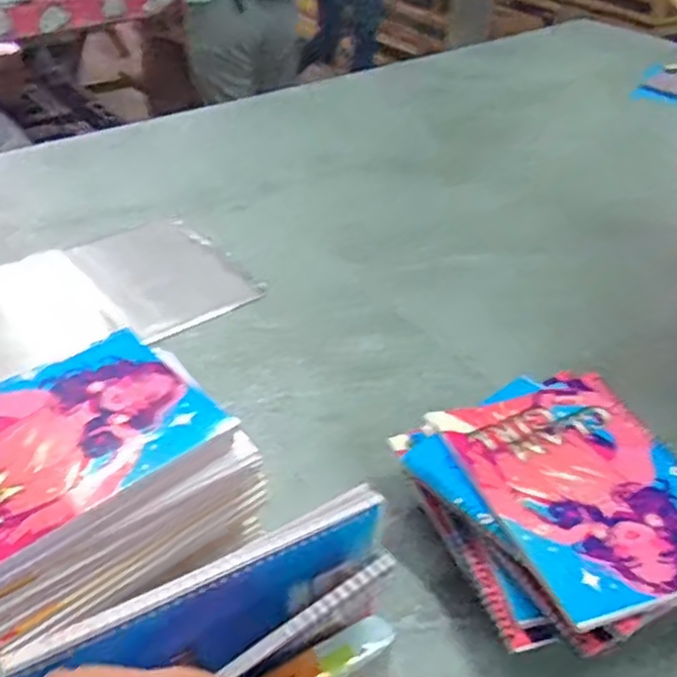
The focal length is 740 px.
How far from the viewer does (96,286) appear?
3.198 ft

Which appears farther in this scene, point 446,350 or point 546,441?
point 446,350

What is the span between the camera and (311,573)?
0.405 metres

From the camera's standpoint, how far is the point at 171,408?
51.1cm

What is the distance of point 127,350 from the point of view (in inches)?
21.67

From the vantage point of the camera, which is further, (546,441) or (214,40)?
(214,40)

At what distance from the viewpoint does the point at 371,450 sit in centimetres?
70.6

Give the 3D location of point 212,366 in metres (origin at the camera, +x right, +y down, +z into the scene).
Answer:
(-0.132, 0.030, 0.776)

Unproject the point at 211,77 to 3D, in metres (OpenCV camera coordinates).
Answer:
(-0.412, -0.844, 2.409)

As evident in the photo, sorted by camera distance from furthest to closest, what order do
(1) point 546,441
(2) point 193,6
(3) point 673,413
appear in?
(2) point 193,6 > (3) point 673,413 > (1) point 546,441

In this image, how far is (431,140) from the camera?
1286mm

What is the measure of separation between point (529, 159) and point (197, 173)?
0.552 metres

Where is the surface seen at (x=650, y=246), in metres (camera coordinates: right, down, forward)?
(0.506, -0.148, 1.208)

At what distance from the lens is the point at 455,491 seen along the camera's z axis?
54.5 centimetres

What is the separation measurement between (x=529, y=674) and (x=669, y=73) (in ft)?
4.428

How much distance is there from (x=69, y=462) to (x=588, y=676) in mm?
387

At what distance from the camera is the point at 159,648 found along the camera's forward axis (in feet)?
1.254

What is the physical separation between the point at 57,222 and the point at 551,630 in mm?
971

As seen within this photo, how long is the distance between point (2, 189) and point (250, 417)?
0.677 m

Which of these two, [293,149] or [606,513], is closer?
[606,513]

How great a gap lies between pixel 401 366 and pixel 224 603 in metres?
0.428

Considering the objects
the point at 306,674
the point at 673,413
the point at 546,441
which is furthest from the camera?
the point at 673,413

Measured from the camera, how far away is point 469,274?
910 mm
